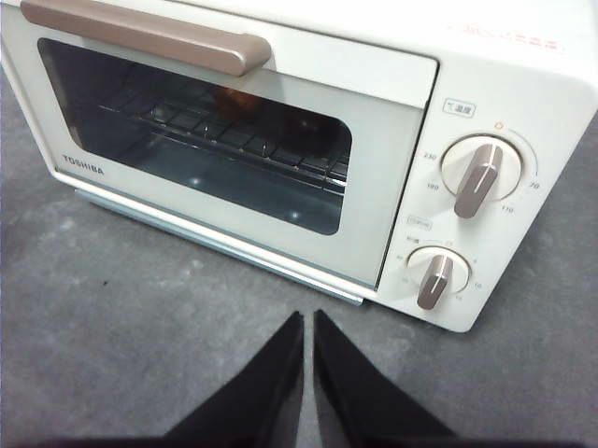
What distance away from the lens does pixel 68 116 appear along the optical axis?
31.0 cm

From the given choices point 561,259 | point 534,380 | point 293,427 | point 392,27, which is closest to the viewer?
point 293,427

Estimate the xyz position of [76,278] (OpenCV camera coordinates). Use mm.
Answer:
(-176, 43, 324)

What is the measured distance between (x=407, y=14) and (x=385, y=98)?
0.041 m

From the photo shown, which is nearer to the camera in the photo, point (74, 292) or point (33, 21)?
point (33, 21)

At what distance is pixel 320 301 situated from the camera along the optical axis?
1.064ft

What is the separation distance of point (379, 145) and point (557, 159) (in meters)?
0.079

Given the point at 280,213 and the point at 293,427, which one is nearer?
the point at 293,427

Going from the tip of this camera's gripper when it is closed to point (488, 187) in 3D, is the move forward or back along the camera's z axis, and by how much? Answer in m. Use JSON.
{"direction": "forward", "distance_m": 0.063}

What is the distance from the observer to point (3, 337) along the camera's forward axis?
286 millimetres

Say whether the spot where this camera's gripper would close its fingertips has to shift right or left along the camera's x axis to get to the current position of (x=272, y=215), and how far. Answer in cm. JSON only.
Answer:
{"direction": "left", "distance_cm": 2.4}

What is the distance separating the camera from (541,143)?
0.594 ft

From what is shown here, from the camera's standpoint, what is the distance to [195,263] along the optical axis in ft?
1.124

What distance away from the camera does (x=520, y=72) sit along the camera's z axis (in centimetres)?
16.8

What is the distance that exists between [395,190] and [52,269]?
0.271 m

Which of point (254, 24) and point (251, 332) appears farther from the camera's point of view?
point (251, 332)

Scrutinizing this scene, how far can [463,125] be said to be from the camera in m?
0.190

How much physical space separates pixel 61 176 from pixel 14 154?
0.126 metres

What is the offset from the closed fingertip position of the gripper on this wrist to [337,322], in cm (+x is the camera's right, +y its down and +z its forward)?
(2.2, 4.4, 18.9)

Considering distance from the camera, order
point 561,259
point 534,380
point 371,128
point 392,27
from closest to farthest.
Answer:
point 392,27 → point 371,128 → point 534,380 → point 561,259

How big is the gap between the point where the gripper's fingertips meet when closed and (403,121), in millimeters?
120

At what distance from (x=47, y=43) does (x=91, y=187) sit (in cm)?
11.5

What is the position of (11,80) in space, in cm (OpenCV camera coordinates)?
(-20.8, -10.0, 29.7)

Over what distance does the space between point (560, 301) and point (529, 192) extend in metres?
0.189

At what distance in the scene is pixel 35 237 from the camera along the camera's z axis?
13.84 inches

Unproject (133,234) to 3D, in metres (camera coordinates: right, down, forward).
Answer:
(-0.148, 0.010, 0.360)

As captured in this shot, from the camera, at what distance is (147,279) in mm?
328
